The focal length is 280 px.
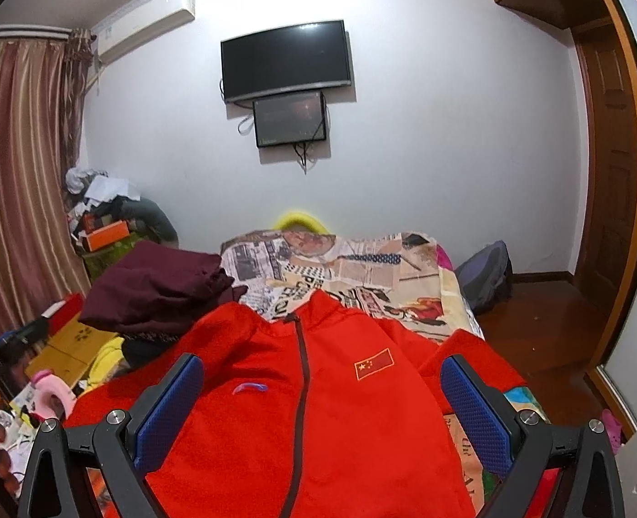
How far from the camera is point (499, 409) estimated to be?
0.214ft

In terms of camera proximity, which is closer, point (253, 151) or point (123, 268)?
point (123, 268)

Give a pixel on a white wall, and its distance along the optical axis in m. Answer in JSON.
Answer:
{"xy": [442, 137], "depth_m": 1.396}

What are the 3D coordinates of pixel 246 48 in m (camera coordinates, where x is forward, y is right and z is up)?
(1.217, -0.406, 1.208)

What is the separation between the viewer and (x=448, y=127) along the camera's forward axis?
4.490 ft

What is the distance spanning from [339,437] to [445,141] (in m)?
1.614

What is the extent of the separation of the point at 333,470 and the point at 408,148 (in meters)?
1.569

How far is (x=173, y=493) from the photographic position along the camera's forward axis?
199 millimetres

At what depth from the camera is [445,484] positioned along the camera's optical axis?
174mm

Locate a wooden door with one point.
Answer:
(610, 169)

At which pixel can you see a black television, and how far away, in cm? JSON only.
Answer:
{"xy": [285, 60], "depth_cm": 124.3}

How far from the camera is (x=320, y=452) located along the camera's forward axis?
253mm

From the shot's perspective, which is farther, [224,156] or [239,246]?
[224,156]

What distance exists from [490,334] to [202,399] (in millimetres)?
1387

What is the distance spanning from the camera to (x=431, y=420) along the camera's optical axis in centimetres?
25.0

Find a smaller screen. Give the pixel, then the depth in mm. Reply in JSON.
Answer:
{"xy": [290, 119], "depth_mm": 1372}

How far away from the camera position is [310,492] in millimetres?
200

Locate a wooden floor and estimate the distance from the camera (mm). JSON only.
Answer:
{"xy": [542, 324], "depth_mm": 1211}

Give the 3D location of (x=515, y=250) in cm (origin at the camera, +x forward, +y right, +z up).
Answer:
(160.5, 138.8, 8.4)

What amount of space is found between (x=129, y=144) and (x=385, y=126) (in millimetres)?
1668

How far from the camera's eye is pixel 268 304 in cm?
67.8
